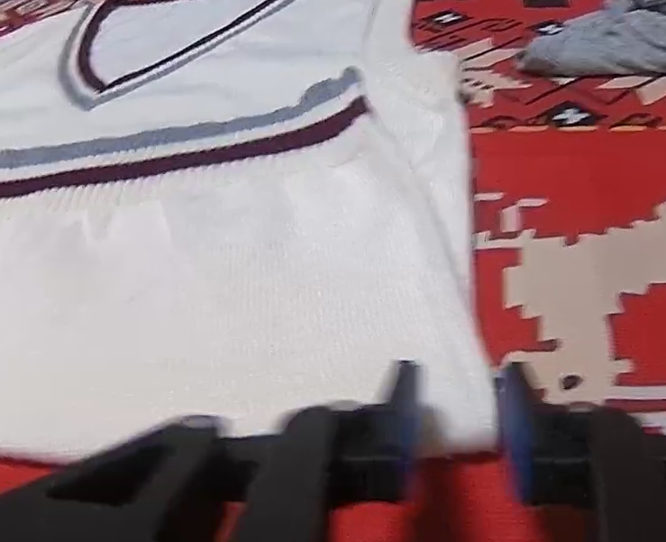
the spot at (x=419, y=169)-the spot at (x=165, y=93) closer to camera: The spot at (x=419, y=169)
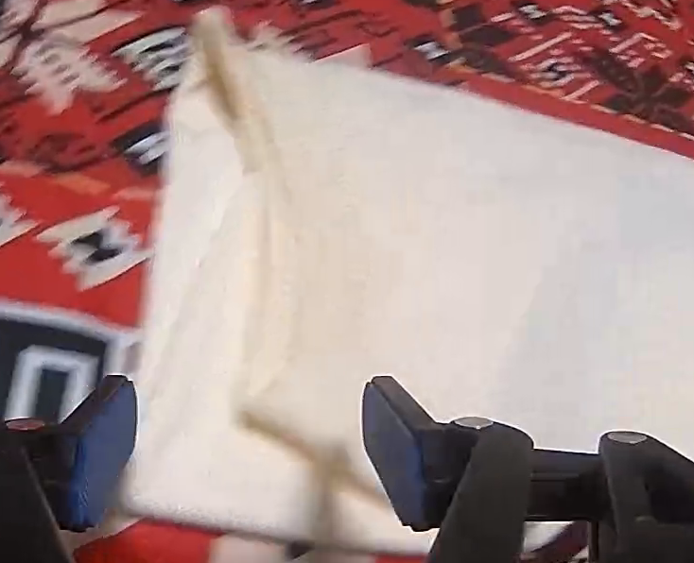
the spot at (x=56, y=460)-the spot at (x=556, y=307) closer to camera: The spot at (x=56, y=460)
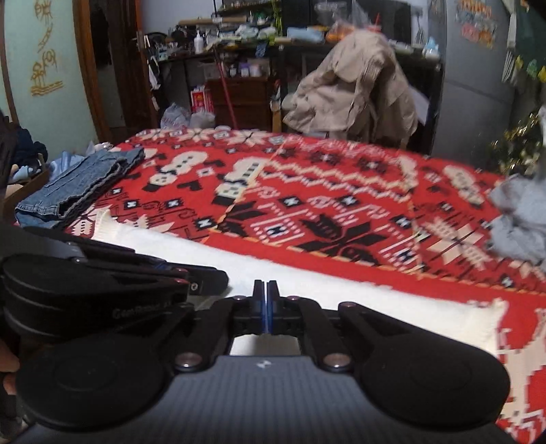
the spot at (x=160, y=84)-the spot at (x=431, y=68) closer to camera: The spot at (x=431, y=68)
